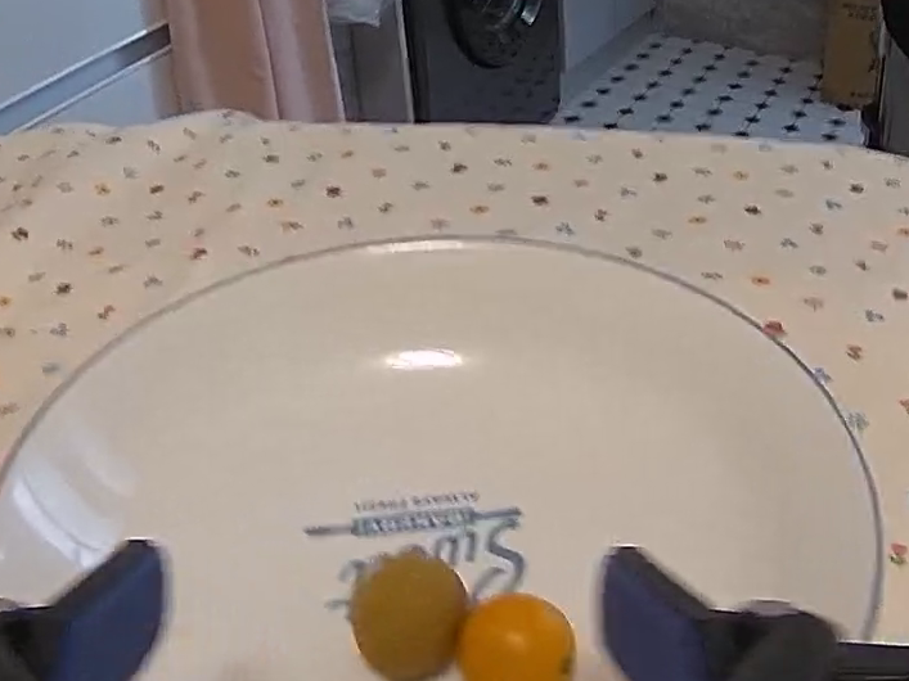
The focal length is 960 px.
Planning a pinch grasp on the green fruit at pixel column 412, row 604: how wide is it, in centimeters?
2.5 centimeters.
distance the white plate at pixel column 518, row 413 and the green fruit at pixel column 412, row 604
(in centimeters)
8.3 centimeters.
i need the depth for the small orange fruit at pixel column 512, row 639
(in centimeters)
19.0 centimeters.
Give me the range from the camera to the white plate. (in centimeters)
26.8 centimeters.
